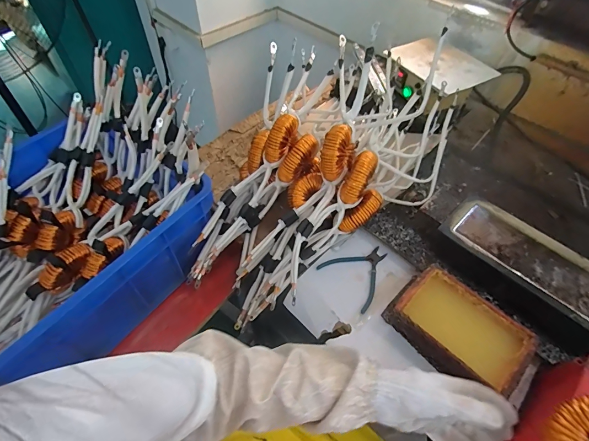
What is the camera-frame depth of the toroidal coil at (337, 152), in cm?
66.6
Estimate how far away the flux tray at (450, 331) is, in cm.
58.0
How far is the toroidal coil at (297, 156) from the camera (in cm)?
71.6
